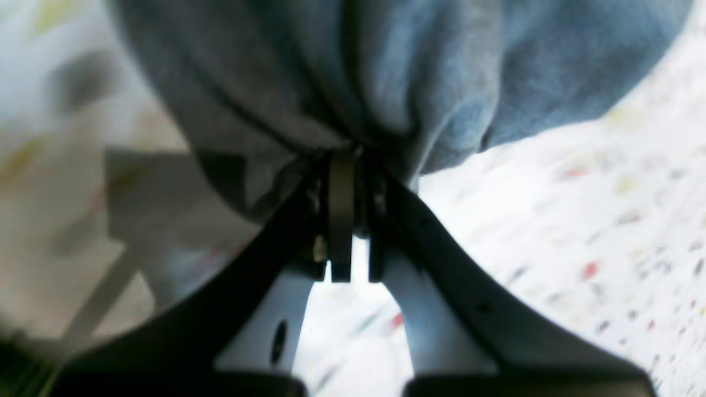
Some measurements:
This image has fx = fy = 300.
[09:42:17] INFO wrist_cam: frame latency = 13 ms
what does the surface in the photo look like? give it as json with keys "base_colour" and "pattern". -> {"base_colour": "white", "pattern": "multicoloured speckles"}
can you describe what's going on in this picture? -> a dark gripper is reaching in from the bottom, with its tips right at a crumpled blue-grey piece of fabric. the fabric is over a white surface with colourful specks, and there's a shadow on the left. parts of the view are quite blurry.
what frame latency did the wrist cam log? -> the logged frame latency was 13 ms.
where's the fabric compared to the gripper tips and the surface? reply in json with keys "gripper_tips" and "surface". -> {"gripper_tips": "the fabric is right at the tips", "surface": "the fabric is over the surface"}
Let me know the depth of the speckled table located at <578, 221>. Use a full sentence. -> The estimated depth of the speckled table located at <578, 221> from the camera is 0.156 m.
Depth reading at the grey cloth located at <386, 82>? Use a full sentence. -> The range from the camera to the grey cloth located at <386, 82> is 0.104 m.
